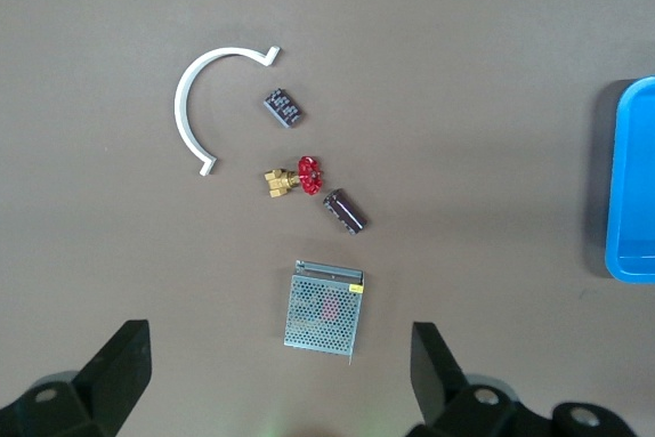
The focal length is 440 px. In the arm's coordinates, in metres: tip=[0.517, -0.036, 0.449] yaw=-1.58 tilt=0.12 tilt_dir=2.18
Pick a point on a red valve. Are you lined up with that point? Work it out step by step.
Red valve: at (310, 177)
Spot straight below the gripper: (333, 172)
Error right in the image ≈ -0.028 m
Error up in the image ≈ 0.000 m
Image right, in the arm's axes = (cos(yaw), sin(yaw)) = (cos(-1.58), sin(-1.58)) = (-0.009, -1.000)
Image up, in the arm's axes = (-sin(yaw), cos(yaw)) = (1.000, -0.009)
Move = error right · image right + error up · image up = -0.028 · (-0.009, -1.000) + 0.000 · (1.000, -0.009) = (0.000, 0.028) m
Target = tip + move = (0.517, -0.036) + (0.000, 0.028) = (0.517, -0.008) m
Length of the move = √(0.000² + 0.028²) = 0.028 m
Lined up (within 0.02 m)? 0.028 ≥ 0.02, so no
